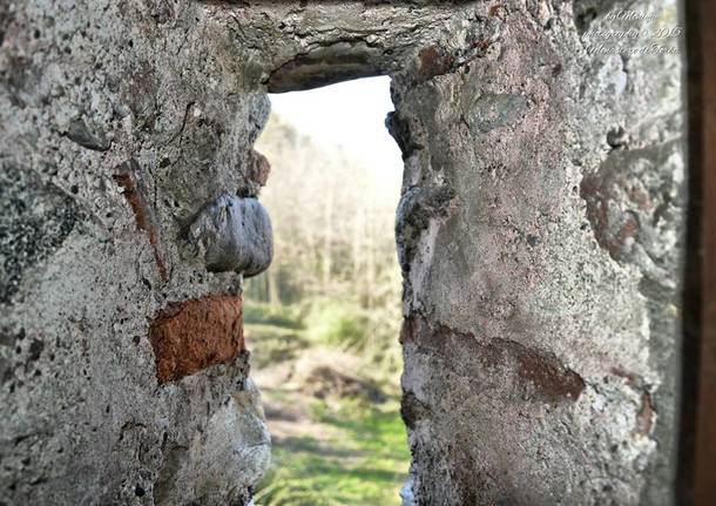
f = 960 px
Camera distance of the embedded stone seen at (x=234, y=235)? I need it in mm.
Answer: approximately 1172 mm
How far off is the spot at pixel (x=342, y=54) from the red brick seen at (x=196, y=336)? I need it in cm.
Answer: approximately 39.3 cm
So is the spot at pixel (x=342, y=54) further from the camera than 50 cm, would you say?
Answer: yes
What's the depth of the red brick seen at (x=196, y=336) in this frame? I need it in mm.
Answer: approximately 1142 mm
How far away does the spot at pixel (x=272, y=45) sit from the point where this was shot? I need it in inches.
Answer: approximately 46.0 in
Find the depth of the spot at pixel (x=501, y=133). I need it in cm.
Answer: approximately 108.0 cm
